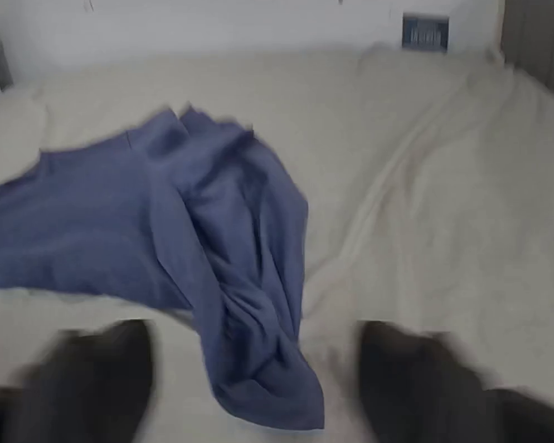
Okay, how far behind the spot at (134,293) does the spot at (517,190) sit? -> 3.3 inches
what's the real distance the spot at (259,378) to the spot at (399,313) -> 5.1 inches
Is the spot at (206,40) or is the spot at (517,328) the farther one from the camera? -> The spot at (206,40)
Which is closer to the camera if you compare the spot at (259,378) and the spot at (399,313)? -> The spot at (259,378)
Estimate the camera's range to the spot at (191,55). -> 41.0 inches
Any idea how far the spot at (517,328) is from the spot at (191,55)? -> 47.6 inches
